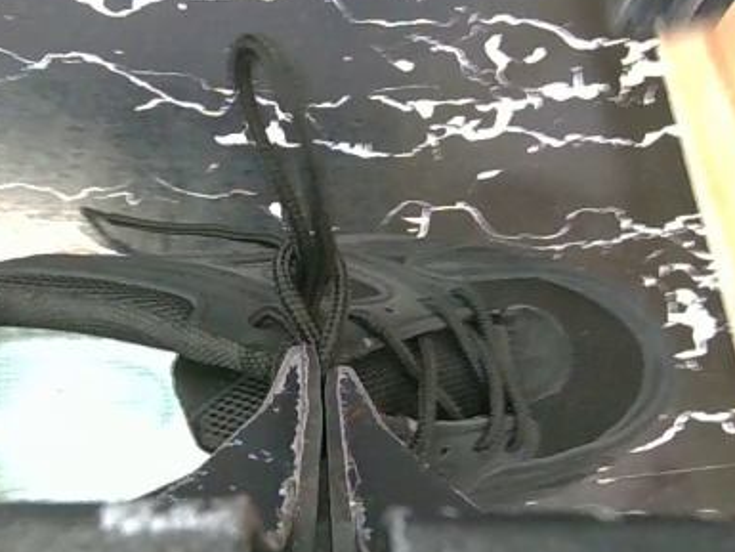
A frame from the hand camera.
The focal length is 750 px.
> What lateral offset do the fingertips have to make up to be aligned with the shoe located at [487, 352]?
45 mm right
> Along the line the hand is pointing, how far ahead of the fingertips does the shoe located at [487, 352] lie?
38 mm
